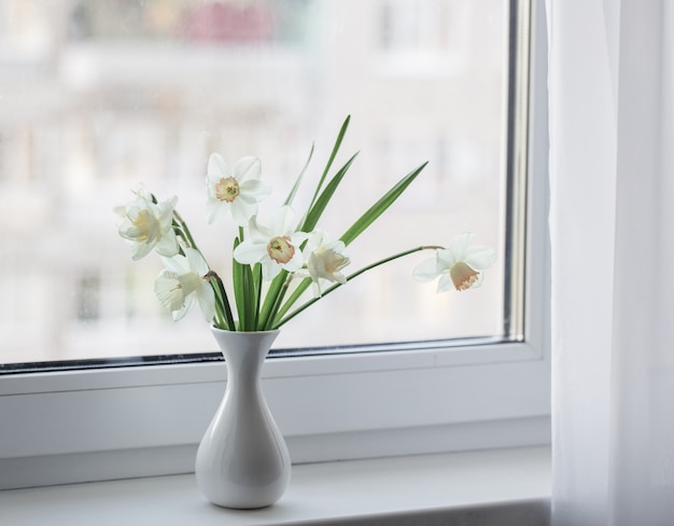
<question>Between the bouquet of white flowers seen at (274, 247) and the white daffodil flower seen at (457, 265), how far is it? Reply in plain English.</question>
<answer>It's about 0.17 m.</answer>
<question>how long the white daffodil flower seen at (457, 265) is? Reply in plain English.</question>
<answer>Somewhere around 0.08 m.</answer>
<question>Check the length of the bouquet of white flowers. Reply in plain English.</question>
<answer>Best guess, 0.32 m.</answer>
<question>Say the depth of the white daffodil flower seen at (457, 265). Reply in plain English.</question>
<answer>Maybe 1.31 m.</answer>
